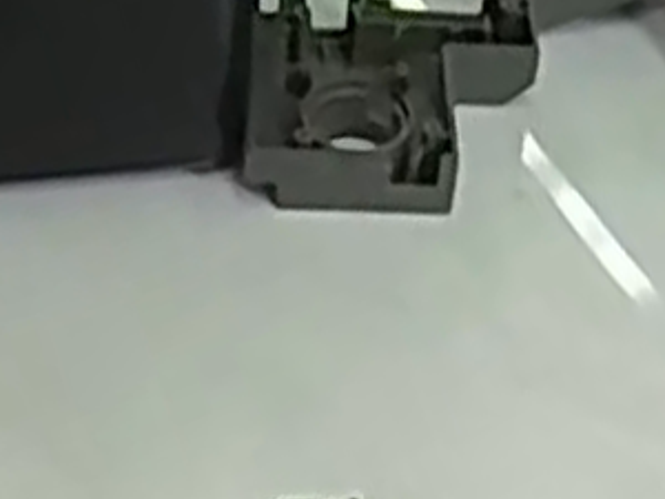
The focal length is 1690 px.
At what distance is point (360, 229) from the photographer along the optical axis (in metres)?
0.45

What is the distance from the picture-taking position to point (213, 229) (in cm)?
45.1

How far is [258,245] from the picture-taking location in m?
0.44

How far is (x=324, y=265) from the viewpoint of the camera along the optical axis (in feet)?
1.44

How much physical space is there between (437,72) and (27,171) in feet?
0.40

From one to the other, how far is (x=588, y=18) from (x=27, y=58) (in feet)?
0.61

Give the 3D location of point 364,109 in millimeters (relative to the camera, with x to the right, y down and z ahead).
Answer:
(9, -39, 477)

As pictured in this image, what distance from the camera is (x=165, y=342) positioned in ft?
1.37

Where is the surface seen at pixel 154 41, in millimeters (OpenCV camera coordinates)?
(-44, -52, 422)

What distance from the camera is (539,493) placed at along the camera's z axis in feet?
1.27

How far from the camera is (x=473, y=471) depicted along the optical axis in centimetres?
39.1

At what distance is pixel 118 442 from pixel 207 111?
0.330 ft

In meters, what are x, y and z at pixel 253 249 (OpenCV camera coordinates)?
(-0.020, 0.000, 0.441)

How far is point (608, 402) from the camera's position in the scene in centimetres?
41.2

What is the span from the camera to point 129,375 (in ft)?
1.34
